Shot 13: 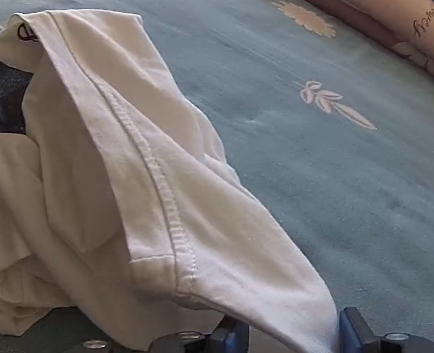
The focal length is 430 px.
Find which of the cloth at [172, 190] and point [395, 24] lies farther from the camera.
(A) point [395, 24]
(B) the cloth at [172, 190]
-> (A)
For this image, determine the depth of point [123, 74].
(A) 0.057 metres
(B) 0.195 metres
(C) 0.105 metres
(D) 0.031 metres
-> (B)
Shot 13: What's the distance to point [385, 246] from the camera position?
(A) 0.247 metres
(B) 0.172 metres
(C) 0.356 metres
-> (C)
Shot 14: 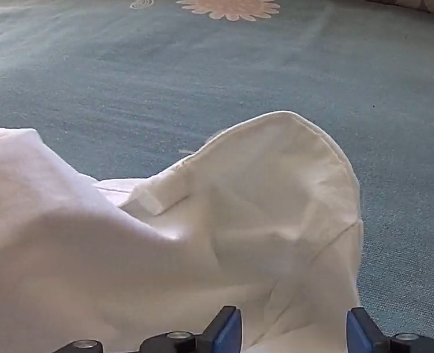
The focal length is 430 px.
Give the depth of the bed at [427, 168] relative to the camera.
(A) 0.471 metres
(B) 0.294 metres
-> (B)
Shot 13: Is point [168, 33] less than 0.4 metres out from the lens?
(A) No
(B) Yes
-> (A)
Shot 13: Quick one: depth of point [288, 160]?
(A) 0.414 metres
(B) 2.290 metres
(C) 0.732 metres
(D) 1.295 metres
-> (A)
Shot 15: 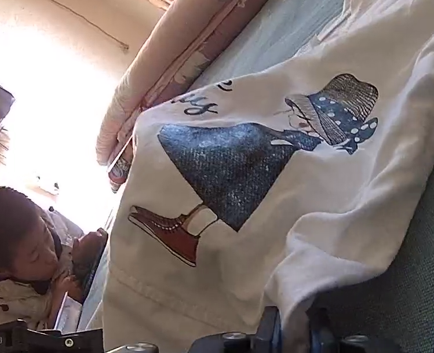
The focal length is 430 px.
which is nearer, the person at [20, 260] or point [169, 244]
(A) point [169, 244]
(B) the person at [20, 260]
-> (A)
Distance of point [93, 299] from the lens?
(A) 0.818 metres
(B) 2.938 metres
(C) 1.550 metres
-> (A)
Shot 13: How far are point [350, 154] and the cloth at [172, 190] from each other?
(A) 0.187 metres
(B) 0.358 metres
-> (B)
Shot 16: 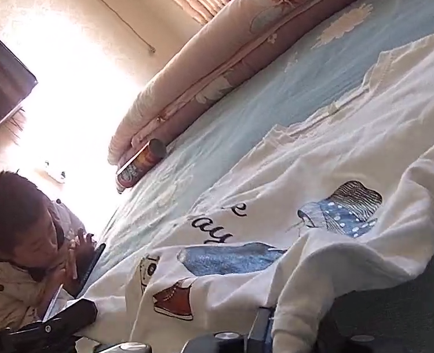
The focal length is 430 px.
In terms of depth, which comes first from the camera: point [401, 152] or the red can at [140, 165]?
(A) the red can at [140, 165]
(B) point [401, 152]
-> (B)
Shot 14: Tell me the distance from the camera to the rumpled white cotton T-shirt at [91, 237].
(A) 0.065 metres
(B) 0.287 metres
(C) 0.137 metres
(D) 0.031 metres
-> (C)
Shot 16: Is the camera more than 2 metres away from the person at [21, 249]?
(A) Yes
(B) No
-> (B)
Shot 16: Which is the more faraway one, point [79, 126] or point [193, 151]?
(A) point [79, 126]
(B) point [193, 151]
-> (A)
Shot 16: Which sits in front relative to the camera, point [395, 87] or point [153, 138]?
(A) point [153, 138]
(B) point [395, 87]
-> (B)
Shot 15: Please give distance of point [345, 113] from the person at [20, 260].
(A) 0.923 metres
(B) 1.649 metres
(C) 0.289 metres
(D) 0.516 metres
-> (A)
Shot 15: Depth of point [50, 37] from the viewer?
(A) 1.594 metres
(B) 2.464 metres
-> (B)
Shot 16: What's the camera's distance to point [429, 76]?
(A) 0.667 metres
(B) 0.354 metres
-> (B)
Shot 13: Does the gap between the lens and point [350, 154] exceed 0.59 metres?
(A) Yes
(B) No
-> (B)
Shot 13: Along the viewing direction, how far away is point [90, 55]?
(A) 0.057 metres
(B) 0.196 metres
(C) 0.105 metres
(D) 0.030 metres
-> (B)
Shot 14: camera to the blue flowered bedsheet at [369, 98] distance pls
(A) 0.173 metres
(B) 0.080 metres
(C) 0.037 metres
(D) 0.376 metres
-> (D)
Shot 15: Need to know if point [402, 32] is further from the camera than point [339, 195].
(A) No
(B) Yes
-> (B)
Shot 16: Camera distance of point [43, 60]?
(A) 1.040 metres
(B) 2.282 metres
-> (B)
